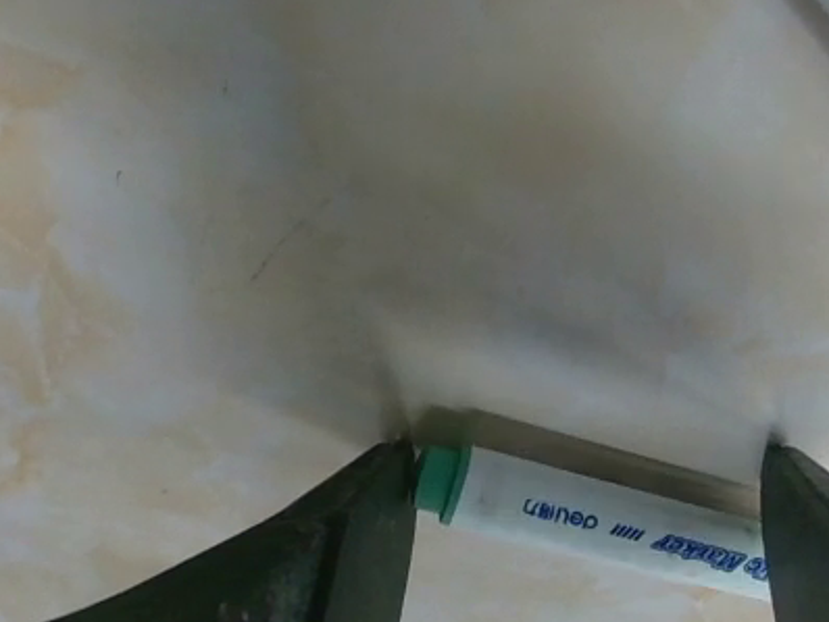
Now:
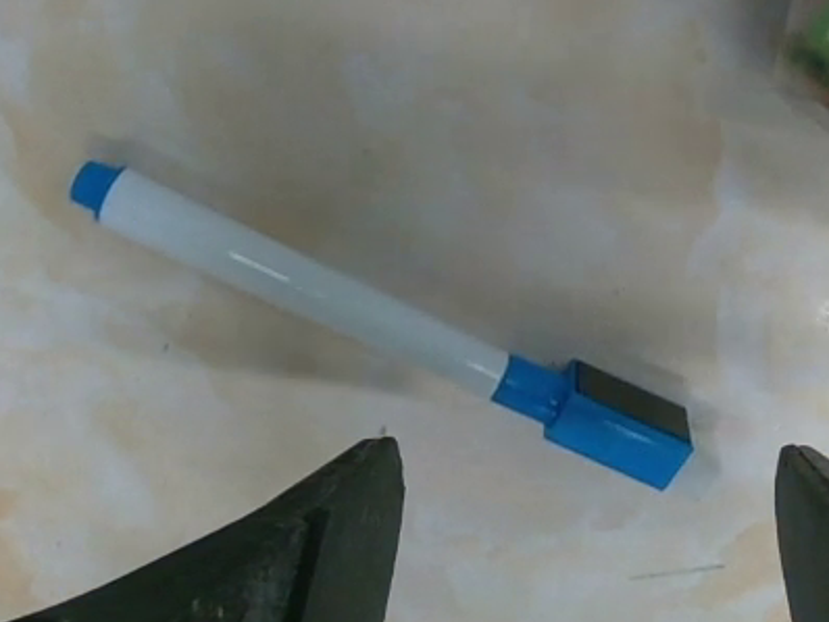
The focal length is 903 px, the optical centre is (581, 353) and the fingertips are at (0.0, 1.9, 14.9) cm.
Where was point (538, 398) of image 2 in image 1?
out of view
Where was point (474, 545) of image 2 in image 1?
[725, 330]
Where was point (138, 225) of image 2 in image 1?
out of view
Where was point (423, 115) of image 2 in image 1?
out of view
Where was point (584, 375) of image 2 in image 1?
out of view
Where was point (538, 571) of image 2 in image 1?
[787, 380]
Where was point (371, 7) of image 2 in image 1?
out of view
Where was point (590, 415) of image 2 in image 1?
out of view
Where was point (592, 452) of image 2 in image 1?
out of view
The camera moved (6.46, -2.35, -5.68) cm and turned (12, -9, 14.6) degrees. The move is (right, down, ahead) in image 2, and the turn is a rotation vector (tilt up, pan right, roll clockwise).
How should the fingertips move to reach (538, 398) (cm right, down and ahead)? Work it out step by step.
In image 1: out of view, so can't triangulate
Depth by eye ≈ 15.3 cm
Right of the camera = (x - centre x) · depth / focal length = (538 - 581) · 15.3 / 903 = -0.7 cm
Down from the camera = (y - centre y) · depth / focal length = (398 - 353) · 15.3 / 903 = 0.8 cm
Offset = (right, down, depth) - fingertips = (-0.7, 0.8, 15.3) - (0.0, 1.9, 14.9) = (-0.7, -1.1, 0.4) cm
Is that point where the fingertips would close? maybe
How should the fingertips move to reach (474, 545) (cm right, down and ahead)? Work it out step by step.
In image 1: (725, 330)
Lens distortion: small
Corrected for the turn = (725, 330) rotated by (-12, 9, -14.6) degrees = (891, 466)
Parallax in x = 891 - 474 = 417 px
Pixels from centre = 891 - 581 = 310 px
Depth = (focal length · move right - pixels from centre · move ahead) / parallax = (903 · 6.46 - 310 · (-5.68)) / 417 = (5833.38 - (-1760.8)) / 417 = 7594.18 / 417 = 18.2 cm
Right of the camera = (x - centre x) · depth / focal length = (474 - 581) · 18.2 / 903 = -2.2 cm
Down from the camera = (y - centre y) · depth / focal length = (545 - 353) · 18.2 / 903 = 3.9 cm
Offset = (right, down, depth) - fingertips = (-2.2, 3.9, 18.2) - (0.0, 1.9, 14.9) = (-2.2, 2.0, 3.3) cm
Is that point where the fingertips would close? no
